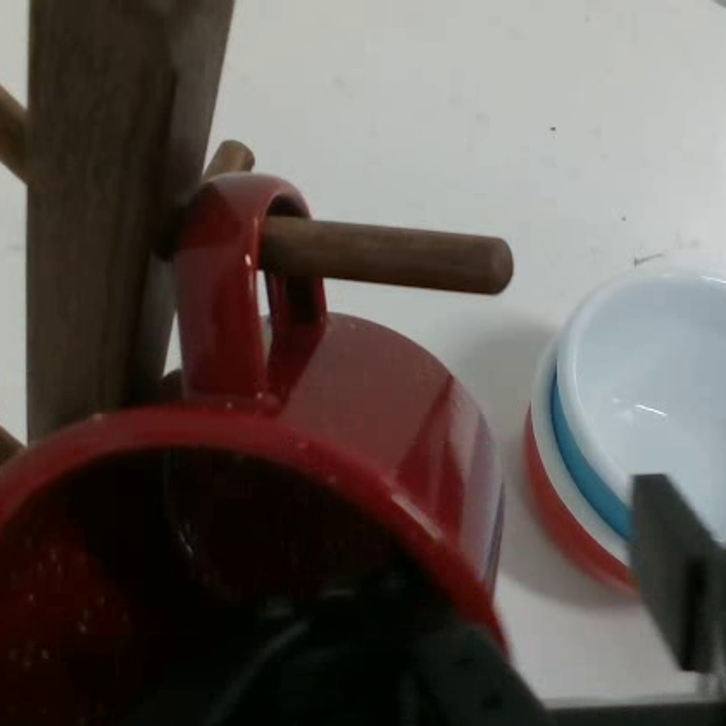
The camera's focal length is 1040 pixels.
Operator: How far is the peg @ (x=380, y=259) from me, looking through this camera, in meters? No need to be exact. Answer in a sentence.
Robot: The peg @ (x=380, y=259) lies at roughly 0.17 meters from the camera.
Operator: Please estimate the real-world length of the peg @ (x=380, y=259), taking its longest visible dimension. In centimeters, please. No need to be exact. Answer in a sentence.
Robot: Physically, the peg @ (x=380, y=259) is about 4 centimeters in length.
